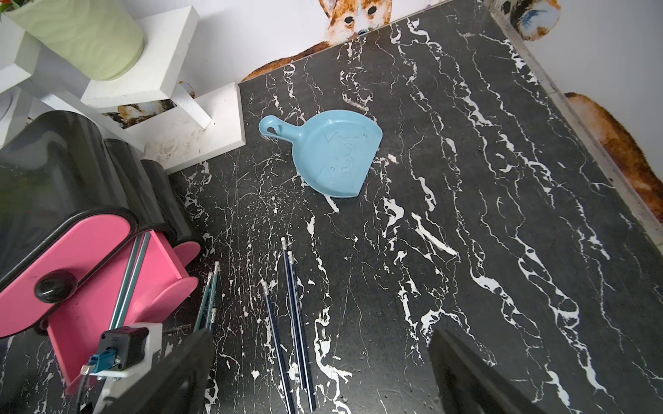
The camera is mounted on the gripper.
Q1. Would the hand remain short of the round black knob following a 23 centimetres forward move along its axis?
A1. No.

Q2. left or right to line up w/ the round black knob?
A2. Left.

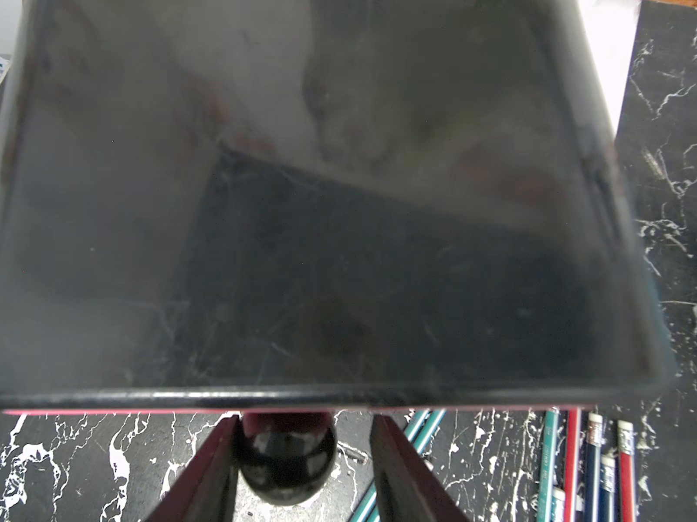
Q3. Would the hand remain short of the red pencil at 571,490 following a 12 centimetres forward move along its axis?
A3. No.

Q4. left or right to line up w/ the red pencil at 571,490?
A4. Right.

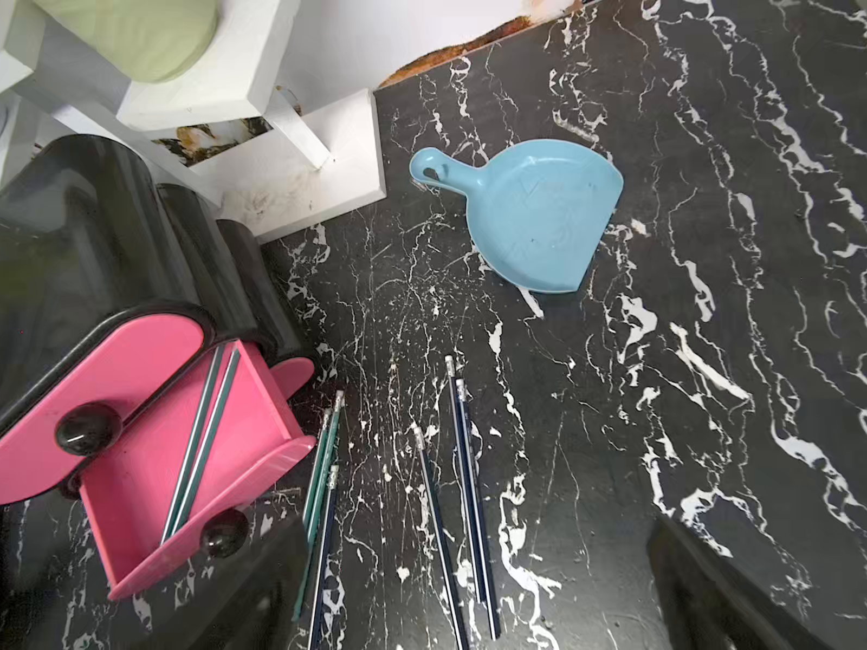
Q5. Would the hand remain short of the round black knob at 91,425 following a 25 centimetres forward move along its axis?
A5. No.

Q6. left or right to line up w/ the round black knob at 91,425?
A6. Left.

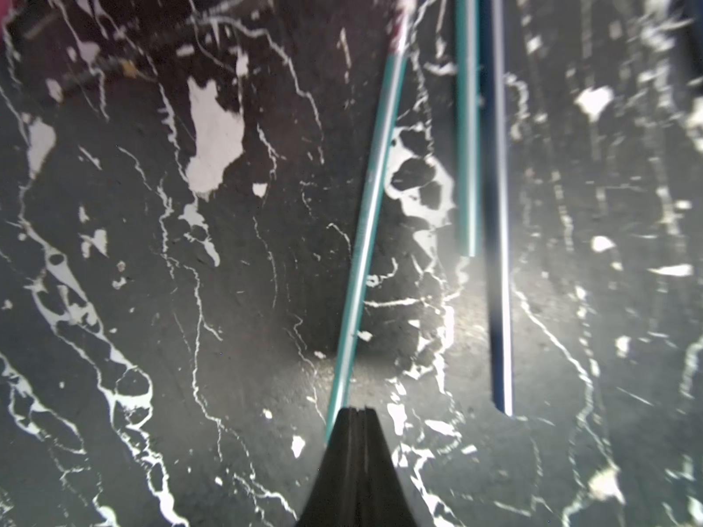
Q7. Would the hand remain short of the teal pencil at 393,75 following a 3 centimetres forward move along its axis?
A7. Yes.

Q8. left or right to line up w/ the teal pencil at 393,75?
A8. Right.

